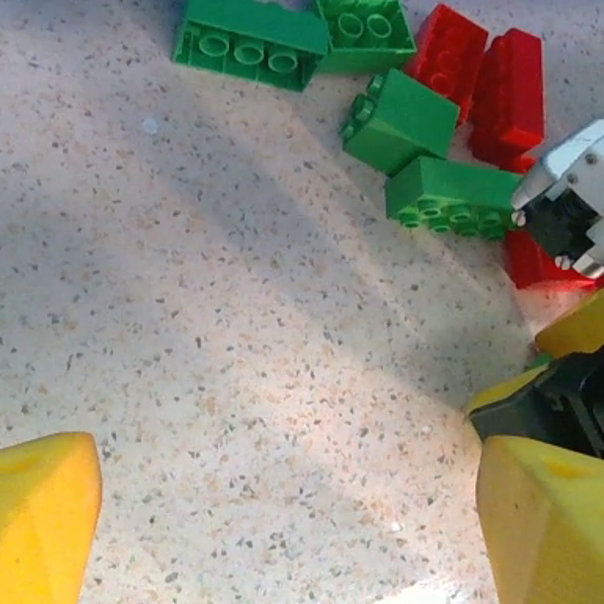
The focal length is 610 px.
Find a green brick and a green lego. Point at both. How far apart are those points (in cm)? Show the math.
Green brick: at (399, 123), depth ≈ 26.8 cm
Green lego: at (259, 41), depth ≈ 26.7 cm
Difference in the image plane ≈ 7.1 cm
Depth difference = 26.8 − 26.7 = 0.1 cm
Distance = √(difference in the image plane² + depth difference²) = √(7.1² + 0.1²) = 7.1 cm
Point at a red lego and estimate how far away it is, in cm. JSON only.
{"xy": [444, 65], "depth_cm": 30.6}
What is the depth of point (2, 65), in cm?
24.7
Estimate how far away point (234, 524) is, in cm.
22.1
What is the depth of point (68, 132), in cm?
24.8
